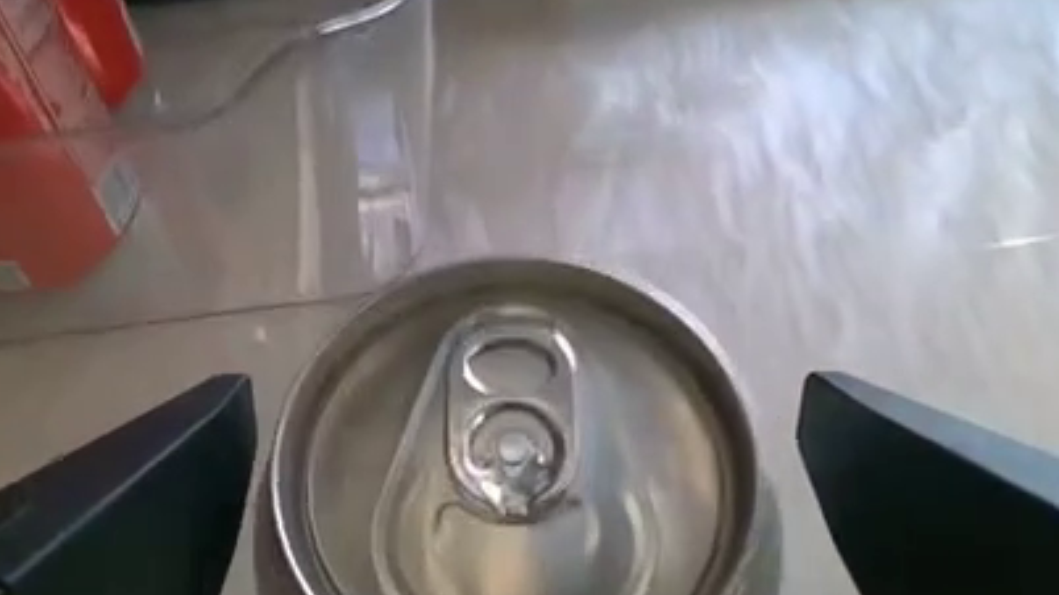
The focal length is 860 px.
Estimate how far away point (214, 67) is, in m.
0.346
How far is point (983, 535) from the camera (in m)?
0.075
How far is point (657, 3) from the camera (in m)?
0.358
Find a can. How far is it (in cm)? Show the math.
Position in the image: (522, 541)
Opposite edges: (267, 497), (770, 497)
Apparent size = 770 − 267 = 503 px
Real size ≈ 5.6 cm
Distance from the camera = focal length × real size ÷ apparent size = 860 × 5.6 ÷ 503 = 9.6 cm
